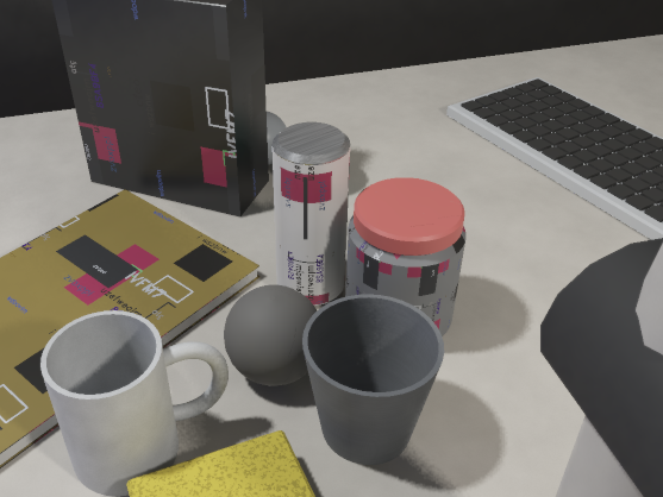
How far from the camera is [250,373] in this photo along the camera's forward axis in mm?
462

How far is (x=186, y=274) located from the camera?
56.1cm

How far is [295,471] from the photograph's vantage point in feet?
1.34

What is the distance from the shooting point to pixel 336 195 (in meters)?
0.49

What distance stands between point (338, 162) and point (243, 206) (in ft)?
0.60

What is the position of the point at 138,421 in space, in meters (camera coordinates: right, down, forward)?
(-0.106, 0.095, 0.391)

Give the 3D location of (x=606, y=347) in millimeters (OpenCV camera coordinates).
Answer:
(87, 32, 240)

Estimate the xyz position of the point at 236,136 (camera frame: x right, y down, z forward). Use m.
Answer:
(-0.079, -0.093, 0.591)

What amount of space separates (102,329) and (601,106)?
24.20 inches

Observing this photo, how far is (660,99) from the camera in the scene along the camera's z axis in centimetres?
82.7

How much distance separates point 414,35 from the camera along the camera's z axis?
100.7 centimetres

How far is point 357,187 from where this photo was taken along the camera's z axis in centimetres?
68.2

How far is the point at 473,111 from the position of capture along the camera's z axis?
30.38 inches

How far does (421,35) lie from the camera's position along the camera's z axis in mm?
1010
